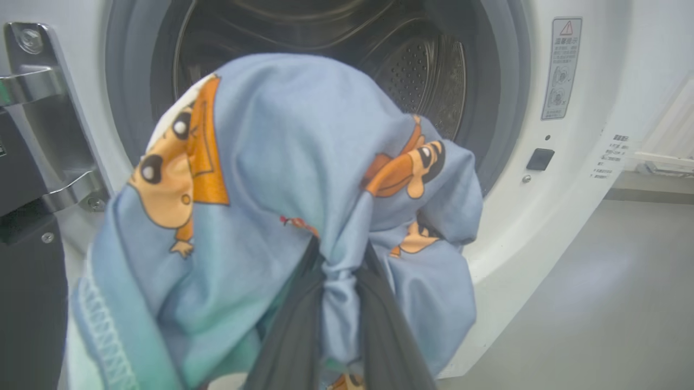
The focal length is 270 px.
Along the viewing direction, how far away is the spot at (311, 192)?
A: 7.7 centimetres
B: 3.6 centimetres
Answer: A
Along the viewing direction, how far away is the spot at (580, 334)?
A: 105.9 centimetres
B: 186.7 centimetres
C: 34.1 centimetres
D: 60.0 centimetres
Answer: D
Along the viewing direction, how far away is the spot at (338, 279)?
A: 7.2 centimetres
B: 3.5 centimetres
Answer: A
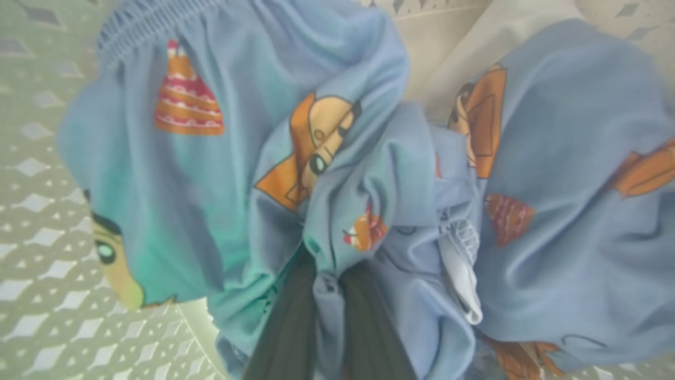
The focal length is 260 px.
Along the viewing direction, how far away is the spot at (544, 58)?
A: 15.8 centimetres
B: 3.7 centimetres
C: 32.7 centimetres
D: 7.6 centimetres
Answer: D
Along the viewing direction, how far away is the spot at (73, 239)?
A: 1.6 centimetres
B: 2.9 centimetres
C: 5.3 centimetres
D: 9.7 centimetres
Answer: D
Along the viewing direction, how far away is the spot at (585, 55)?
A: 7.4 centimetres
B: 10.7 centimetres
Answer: A
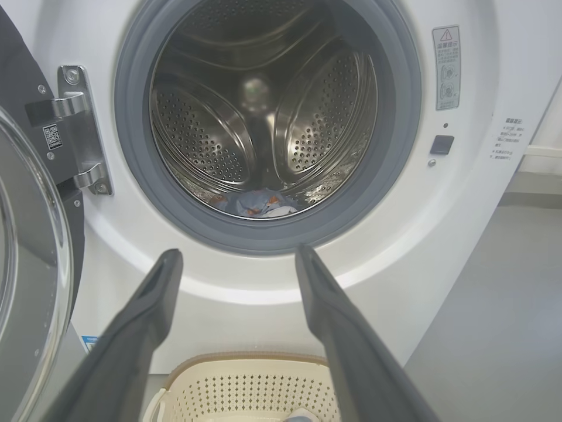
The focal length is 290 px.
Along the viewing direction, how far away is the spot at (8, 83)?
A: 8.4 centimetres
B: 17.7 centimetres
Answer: B
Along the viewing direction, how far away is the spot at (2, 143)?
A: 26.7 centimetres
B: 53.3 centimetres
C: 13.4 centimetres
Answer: C
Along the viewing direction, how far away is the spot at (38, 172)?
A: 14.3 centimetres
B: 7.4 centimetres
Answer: A
